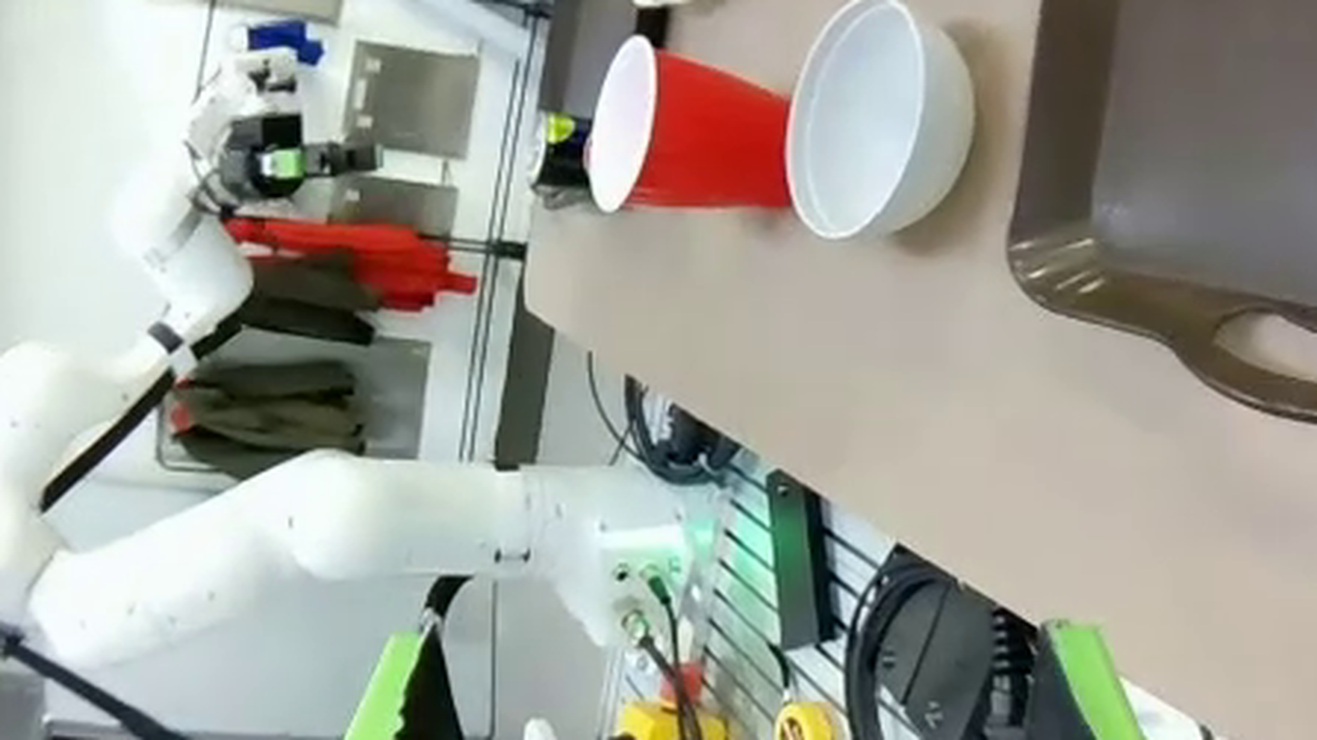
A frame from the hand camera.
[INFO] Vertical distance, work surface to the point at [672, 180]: 0.082 m
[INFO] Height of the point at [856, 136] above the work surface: 0.016 m
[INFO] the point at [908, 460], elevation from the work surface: 0.000 m
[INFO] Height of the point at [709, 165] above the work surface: 0.065 m
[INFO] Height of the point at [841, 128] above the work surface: 0.023 m
